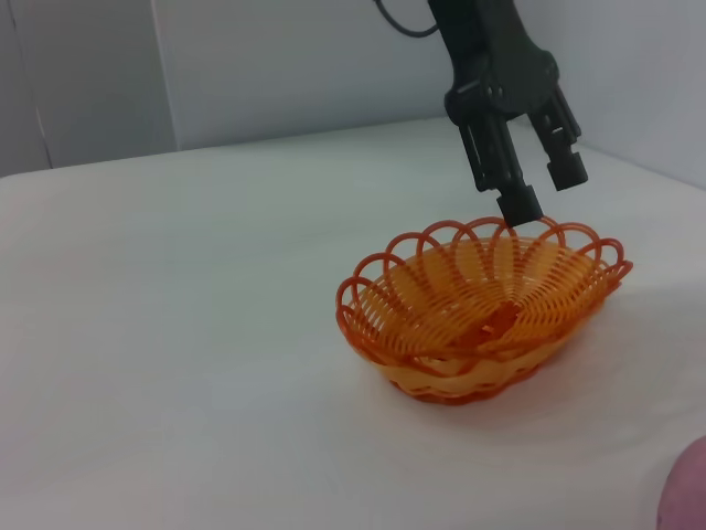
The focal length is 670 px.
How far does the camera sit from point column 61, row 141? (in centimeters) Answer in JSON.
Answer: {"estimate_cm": 107.5}
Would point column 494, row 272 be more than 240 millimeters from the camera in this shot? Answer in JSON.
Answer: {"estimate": true}
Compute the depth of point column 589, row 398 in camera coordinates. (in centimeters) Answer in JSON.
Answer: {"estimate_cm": 32.5}
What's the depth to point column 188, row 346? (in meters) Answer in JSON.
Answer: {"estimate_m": 0.387}
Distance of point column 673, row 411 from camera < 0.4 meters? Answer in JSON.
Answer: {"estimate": true}
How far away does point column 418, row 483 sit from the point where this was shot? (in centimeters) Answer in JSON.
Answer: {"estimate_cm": 27.8}
